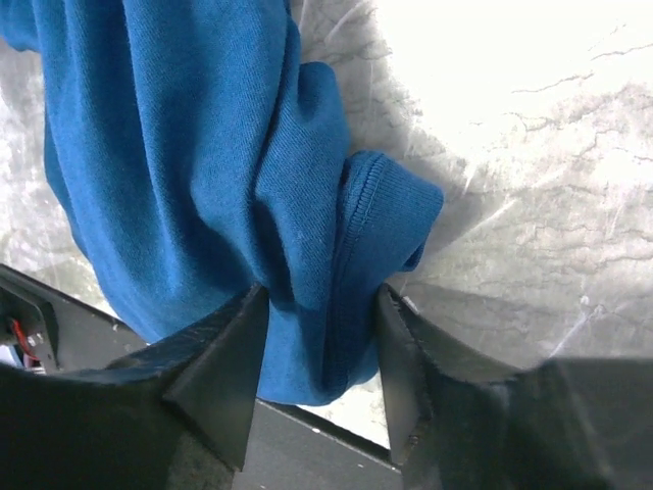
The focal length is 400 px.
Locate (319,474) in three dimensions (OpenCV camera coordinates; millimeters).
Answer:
(-8, 122, 211)

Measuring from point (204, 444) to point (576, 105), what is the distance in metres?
0.12

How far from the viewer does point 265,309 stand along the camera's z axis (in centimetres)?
13.3

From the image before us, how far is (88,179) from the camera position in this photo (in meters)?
0.13

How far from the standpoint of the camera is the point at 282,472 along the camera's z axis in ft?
0.75

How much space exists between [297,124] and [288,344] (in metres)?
0.07

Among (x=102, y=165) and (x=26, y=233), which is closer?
(x=102, y=165)

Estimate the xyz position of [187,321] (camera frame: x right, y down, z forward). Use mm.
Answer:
(-56, 29, 150)

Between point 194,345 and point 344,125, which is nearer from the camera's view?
point 194,345

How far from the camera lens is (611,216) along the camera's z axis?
10.9 centimetres

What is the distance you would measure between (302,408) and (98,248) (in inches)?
4.88

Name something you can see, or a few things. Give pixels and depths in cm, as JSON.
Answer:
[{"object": "hem", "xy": [393, 199], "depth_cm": 12.1}]

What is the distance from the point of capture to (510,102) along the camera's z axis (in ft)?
0.38

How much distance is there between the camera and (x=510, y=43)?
111 millimetres

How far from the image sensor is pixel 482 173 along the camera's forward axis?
0.12 m

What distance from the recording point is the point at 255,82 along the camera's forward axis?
11.3 centimetres

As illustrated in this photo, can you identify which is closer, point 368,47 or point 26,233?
point 368,47

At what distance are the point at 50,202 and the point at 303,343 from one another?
0.28 m
